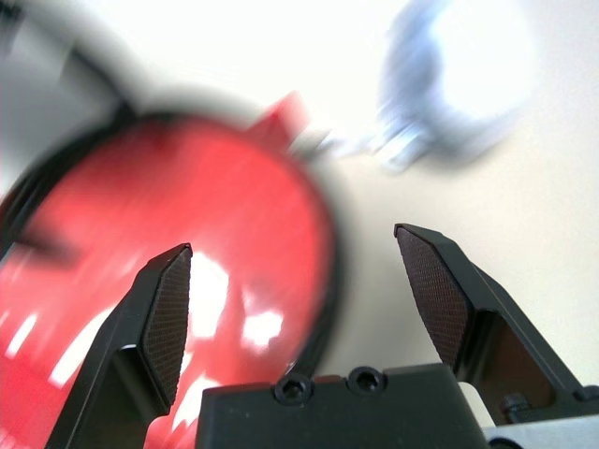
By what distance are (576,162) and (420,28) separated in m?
0.131

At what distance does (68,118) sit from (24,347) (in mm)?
127

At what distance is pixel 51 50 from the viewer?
0.216 m

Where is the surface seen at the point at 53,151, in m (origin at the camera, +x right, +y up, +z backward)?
(-0.136, 0.041, -0.207)

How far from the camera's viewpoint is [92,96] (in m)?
0.215

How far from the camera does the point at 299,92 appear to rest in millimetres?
227

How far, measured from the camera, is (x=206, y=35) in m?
0.227

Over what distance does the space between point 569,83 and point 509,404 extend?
25.4 cm

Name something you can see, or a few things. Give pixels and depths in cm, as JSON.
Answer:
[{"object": "pom-pom", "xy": [459, 66], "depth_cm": 23.6}]

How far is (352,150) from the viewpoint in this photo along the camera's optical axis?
0.223m

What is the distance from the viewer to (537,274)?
0.713 feet

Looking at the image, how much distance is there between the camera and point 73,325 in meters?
0.193

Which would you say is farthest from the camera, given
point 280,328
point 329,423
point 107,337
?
point 280,328

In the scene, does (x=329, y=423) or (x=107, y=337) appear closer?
(x=329, y=423)

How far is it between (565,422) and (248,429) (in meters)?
0.051

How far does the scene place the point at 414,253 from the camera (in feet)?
0.377

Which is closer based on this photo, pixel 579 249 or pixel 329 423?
pixel 329 423

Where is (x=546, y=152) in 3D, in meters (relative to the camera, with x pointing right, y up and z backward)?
(0.159, 0.046, -0.230)
